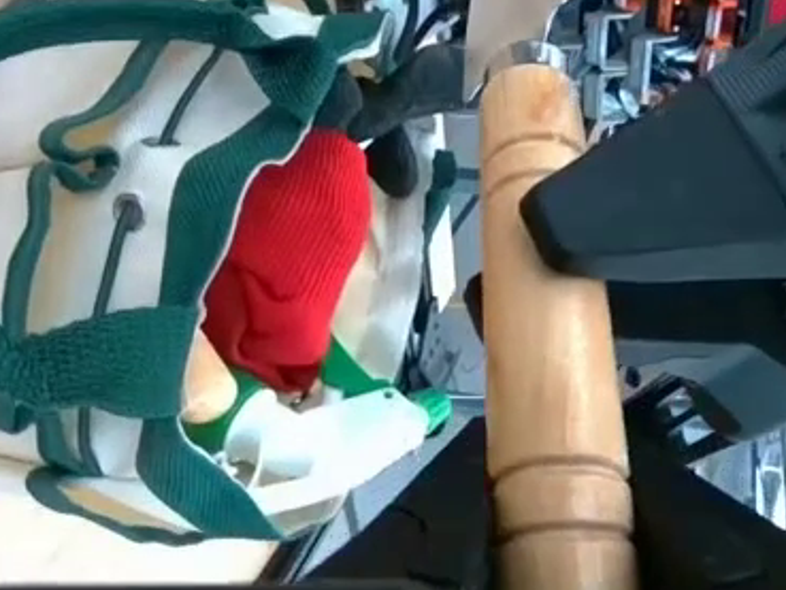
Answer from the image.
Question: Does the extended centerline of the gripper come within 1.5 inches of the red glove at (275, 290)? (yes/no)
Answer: No.

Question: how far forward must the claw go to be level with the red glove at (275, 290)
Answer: That'd be 0.116 metres.

